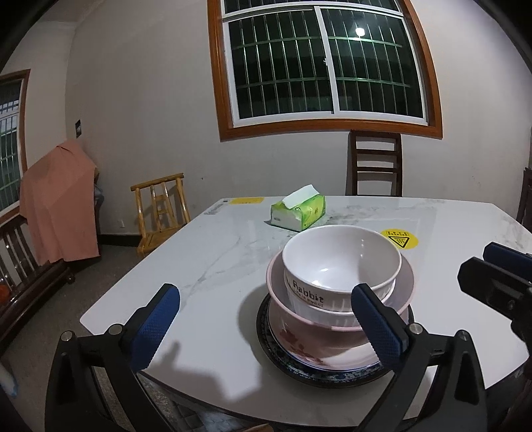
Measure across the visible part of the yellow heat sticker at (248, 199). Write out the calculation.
Actual span ≈ 13.0 cm
Endpoints: (230, 201), (263, 199)
Span in pixels = √((263 − 230)² + (201 − 199)²) = 33 px
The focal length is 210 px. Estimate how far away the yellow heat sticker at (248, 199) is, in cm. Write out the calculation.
Distance = focal length × actual span ÷ span in pixels = 210 × 13.0 ÷ 33 = 82.7 cm
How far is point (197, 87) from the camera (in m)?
1.11
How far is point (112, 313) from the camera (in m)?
0.28
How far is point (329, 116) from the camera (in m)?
1.14
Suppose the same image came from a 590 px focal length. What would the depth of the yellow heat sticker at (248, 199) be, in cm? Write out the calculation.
Distance = focal length × actual span ÷ span in pixels = 590 × 13.0 ÷ 33 = 232.4 cm
